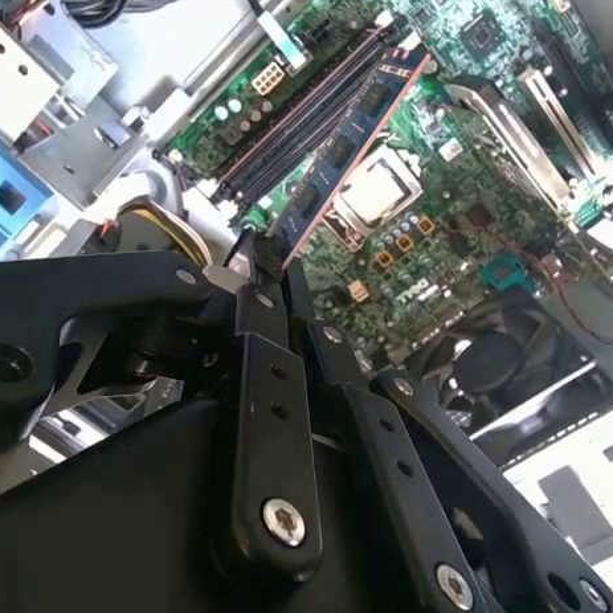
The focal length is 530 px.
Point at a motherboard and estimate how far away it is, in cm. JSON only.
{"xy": [517, 137], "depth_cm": 27.9}
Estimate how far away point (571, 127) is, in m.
0.33
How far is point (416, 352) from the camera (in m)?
0.36
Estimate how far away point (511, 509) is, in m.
0.09
